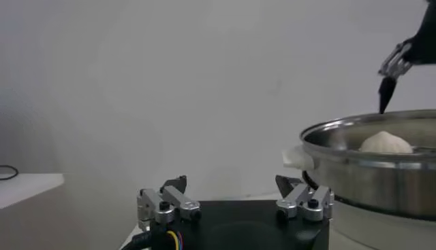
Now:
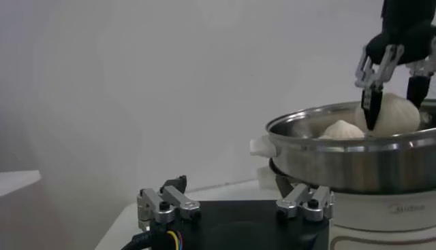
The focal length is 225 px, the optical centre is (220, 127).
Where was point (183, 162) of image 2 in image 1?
[204, 169]
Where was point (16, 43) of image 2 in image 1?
[49, 49]
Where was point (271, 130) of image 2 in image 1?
[305, 138]
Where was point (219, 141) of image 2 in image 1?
[242, 150]
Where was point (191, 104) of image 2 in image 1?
[215, 111]
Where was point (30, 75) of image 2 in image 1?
[60, 79]
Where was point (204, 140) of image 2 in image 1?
[226, 148]
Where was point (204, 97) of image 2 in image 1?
[228, 104]
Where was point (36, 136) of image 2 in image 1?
[62, 138]
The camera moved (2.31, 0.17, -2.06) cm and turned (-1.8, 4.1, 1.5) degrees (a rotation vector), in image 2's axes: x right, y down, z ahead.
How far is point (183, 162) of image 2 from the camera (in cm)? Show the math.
Match in image 1: (204, 169)
Lens distortion: small
Corrected for the turn = (204, 169) rotated by (1.8, -4.1, -1.5) degrees = (189, 163)
Disparity in x = 189 - 183 = 6 px, too small to triangulate
Estimated depth: about 70.7 cm
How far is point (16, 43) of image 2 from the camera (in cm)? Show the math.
Match in image 1: (49, 49)
Lens distortion: small
Corrected for the turn = (49, 49) rotated by (1.8, -4.1, -1.5) degrees = (18, 41)
Disparity in x = 18 - 16 = 2 px, too small to triangulate
Estimated depth: about 62.7 cm
